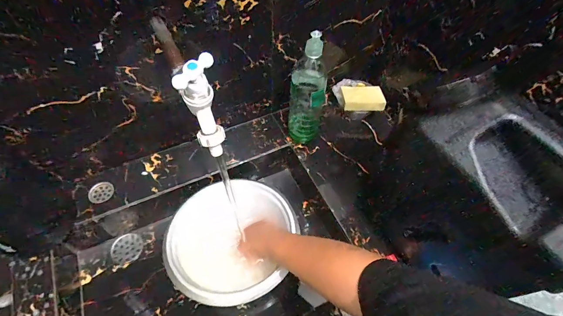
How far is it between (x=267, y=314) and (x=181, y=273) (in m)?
0.191

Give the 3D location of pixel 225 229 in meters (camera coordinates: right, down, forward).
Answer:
(-0.112, 0.143, 0.594)

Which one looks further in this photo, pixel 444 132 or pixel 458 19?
pixel 458 19

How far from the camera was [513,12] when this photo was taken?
0.434 meters

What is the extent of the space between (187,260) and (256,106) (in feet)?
1.236

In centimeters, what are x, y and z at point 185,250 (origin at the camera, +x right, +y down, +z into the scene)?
(-18.2, 17.7, 56.7)

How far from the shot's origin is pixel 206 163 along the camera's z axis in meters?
0.695

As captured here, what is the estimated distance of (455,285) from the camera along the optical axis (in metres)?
0.458

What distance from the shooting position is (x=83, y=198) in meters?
0.646

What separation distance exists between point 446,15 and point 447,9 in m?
0.011

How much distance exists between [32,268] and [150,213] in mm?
234

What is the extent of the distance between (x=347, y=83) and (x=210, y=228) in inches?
19.46

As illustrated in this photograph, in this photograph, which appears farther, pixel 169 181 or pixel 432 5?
pixel 169 181

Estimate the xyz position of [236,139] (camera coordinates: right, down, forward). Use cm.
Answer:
(-10.9, -4.6, 72.2)

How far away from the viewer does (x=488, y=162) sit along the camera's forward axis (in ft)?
1.178

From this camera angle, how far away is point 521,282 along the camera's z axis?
1.187 ft

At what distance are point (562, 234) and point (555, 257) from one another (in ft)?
0.083

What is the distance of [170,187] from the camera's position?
2.206 ft

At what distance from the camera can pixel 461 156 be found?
0.367 meters

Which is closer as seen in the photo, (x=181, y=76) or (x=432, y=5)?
(x=181, y=76)

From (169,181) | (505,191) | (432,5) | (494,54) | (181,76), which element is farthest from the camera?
(169,181)

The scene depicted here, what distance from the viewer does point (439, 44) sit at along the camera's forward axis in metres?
0.603

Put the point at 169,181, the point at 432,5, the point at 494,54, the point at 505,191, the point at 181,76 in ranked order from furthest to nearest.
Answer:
the point at 169,181 > the point at 432,5 > the point at 494,54 > the point at 505,191 > the point at 181,76
